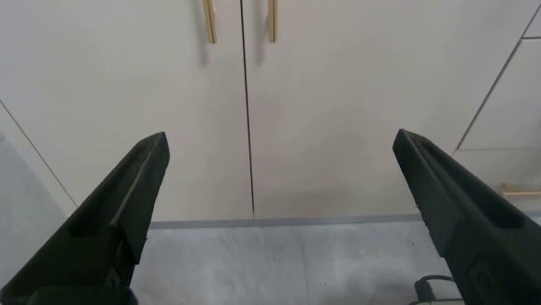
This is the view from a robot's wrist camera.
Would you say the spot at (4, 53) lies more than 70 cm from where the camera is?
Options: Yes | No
No
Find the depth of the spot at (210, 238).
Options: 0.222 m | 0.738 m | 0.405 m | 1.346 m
0.738 m
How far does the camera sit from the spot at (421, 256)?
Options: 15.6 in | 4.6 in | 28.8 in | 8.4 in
28.8 in
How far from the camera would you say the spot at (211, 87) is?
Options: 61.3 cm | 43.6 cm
43.6 cm
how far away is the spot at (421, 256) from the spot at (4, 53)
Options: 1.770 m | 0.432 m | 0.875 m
0.875 m
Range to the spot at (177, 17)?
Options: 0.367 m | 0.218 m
0.367 m
